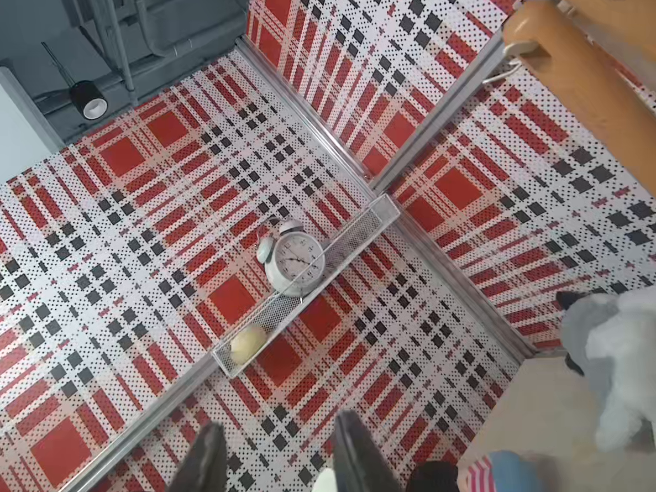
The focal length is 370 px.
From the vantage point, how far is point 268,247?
0.689 m

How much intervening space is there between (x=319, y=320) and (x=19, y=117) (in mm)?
801

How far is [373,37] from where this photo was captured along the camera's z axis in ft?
2.166

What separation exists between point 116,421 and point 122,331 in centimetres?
14.2

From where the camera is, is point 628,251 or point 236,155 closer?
point 628,251

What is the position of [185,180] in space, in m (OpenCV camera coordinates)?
(-0.315, -0.136, 0.775)

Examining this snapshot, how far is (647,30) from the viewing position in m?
0.149

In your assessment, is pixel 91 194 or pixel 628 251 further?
pixel 91 194

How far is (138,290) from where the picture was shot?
682mm

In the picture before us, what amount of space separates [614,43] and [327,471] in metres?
0.184

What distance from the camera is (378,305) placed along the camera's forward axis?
82.9cm

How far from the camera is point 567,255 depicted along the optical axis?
0.692 metres

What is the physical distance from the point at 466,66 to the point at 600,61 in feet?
1.552

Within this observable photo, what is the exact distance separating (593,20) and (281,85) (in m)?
0.837

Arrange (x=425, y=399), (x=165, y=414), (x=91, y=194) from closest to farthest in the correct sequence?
1. (x=165, y=414)
2. (x=91, y=194)
3. (x=425, y=399)

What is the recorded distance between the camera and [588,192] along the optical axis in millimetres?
604

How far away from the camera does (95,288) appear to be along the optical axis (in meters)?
0.658

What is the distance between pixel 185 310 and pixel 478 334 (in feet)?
2.076

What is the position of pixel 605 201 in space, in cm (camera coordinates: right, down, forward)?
(39.5, -6.3, 59.9)

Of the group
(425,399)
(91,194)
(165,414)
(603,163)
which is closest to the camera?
(603,163)

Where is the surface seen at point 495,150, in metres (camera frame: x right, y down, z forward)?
(0.268, -0.149, 0.649)

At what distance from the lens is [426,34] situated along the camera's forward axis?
23.44 inches

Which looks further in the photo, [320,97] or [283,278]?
[320,97]
